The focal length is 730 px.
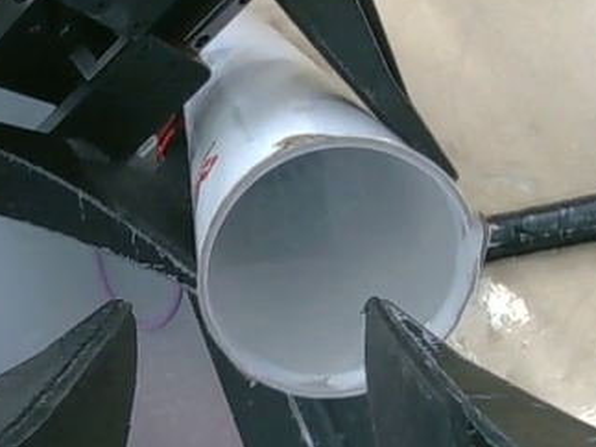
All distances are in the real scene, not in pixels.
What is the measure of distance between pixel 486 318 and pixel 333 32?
0.862ft

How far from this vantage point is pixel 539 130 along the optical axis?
16.17 inches

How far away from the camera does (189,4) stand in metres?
0.216

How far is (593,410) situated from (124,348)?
0.308m

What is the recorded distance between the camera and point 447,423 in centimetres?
8.3

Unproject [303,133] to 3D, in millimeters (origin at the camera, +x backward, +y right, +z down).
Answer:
(-165, 1, -20)

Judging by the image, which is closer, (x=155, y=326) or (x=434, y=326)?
(x=434, y=326)

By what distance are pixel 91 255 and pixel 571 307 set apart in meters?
0.381

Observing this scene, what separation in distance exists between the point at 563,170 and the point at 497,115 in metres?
0.052

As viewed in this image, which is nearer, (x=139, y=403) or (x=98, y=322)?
(x=98, y=322)

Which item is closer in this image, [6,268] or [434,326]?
[434,326]

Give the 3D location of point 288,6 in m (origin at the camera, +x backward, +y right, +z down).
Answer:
(-0.180, -0.002, -0.054)

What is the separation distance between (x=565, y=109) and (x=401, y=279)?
25.8cm

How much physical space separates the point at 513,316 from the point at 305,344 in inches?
9.59

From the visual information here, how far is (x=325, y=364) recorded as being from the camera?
183 millimetres

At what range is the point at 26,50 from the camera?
193 millimetres

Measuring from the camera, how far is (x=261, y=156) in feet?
0.524

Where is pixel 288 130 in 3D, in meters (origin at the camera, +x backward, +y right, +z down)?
(-0.169, -0.002, -0.022)

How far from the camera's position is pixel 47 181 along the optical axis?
0.612 ft

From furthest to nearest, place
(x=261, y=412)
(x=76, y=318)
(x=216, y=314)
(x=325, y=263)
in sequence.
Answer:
(x=76, y=318) > (x=261, y=412) > (x=325, y=263) > (x=216, y=314)

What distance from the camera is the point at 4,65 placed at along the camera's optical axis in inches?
7.51

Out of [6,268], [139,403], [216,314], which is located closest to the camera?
[216,314]

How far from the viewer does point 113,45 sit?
0.204 m
